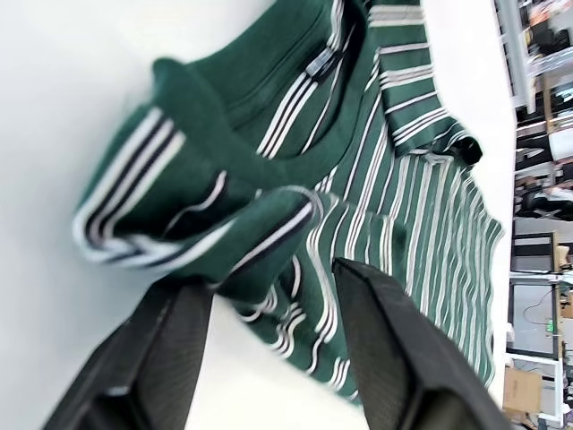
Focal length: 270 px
In the real scene, the rumpled fabric at [269, 223] and the point at [141, 119] are separated by 4.7 centimeters, point to point.
The distance between the lens and the rumpled fabric at [269, 223] is 8.6 centimeters.
The estimated distance from the point at [37, 47] to the point at [154, 102] is 4.1 centimeters.
Comparing the point at [423, 271] and the point at [154, 102], the smaller distance from the camera belongs to the point at [154, 102].
The point at [141, 119] is at a depth of 7.7 centimeters.
From the lens, the point at [409, 258] is about 21.3 centimeters away.
